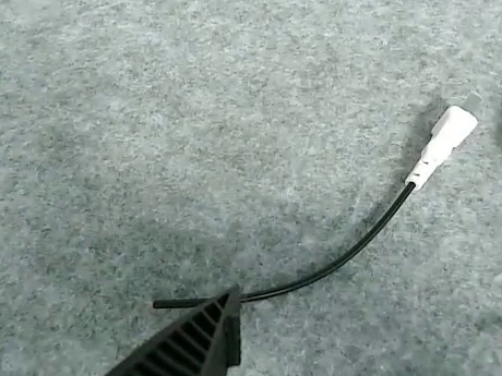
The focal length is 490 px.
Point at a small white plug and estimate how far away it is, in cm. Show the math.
Location: (457, 123)
Endpoints: (433, 130), (453, 149)
Size in pixels = √((453 - 433)² + (149 - 130)²) = 28 px
Real size ≈ 1.3 cm
Depth = focal length · real size / size in pixels = 490 · 1.3 / 28 = 22.8 cm
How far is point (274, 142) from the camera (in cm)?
23.0
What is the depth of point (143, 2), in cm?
26.1
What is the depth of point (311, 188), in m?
0.222
